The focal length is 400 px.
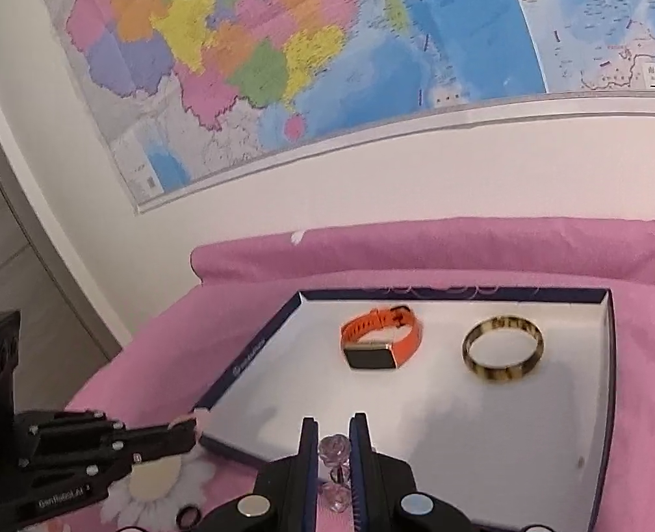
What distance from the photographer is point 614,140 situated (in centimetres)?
25.6

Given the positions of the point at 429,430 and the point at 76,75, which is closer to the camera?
the point at 429,430

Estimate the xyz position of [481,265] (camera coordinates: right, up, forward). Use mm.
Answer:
(150, 4, 369)

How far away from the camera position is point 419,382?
0.900 feet

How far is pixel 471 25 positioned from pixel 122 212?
2.720 feet

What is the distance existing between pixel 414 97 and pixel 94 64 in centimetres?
61.1

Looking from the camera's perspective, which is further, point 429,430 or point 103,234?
point 103,234

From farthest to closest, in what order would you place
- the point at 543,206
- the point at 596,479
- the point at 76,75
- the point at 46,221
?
the point at 46,221, the point at 76,75, the point at 543,206, the point at 596,479

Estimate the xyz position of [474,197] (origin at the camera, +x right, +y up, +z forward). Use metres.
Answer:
(0.143, 0.071, 0.370)

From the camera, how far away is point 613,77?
0.229 m

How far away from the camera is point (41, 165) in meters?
1.043

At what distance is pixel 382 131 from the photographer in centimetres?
38.9

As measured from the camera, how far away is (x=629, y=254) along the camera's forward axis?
0.271m

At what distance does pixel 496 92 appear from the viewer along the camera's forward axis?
300mm

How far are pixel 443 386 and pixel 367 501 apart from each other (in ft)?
0.679

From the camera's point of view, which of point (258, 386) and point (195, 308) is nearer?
point (258, 386)

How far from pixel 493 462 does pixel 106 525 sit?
1.021 feet

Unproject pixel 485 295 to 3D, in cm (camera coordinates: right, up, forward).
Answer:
(12.4, -2.0, 29.6)

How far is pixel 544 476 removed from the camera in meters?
0.172

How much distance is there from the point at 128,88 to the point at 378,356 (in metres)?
0.607

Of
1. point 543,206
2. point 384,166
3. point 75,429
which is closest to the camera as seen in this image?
point 75,429

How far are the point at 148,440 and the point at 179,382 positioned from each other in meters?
0.209

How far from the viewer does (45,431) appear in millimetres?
193
